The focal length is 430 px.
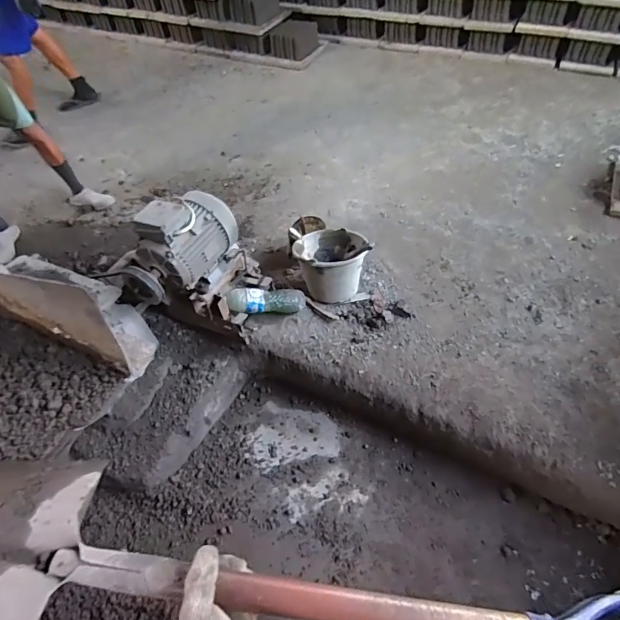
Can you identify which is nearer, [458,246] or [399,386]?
[399,386]

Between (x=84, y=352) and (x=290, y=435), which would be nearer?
(x=84, y=352)

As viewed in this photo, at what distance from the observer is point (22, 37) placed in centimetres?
206.4

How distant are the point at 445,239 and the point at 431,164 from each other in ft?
1.43

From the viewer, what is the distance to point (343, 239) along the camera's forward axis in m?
1.59

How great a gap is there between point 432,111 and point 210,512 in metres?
2.00

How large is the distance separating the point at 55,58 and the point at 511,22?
96.51 inches

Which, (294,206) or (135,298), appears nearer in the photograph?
(135,298)

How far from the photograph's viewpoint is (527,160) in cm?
195.6

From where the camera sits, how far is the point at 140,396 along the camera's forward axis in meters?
1.39

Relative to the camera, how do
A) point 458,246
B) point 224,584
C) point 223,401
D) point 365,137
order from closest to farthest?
1. point 224,584
2. point 223,401
3. point 458,246
4. point 365,137

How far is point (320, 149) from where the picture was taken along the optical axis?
212.1 centimetres

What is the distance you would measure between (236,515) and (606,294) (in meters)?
1.43

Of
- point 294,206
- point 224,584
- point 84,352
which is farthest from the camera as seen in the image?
point 294,206

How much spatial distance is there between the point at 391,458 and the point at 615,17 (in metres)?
2.38

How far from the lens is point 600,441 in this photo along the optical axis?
3.742 ft

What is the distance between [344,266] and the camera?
1.49m

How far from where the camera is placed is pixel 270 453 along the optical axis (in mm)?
1409

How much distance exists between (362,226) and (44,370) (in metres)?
1.35

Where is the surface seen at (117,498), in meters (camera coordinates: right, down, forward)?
(-0.570, 0.556, 1.300)

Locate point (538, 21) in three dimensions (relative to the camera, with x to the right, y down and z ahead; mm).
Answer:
(1208, -1528, 2243)

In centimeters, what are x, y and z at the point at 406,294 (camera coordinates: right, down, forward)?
(35.2, -5.9, 156.8)

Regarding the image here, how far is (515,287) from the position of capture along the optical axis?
5.087 ft
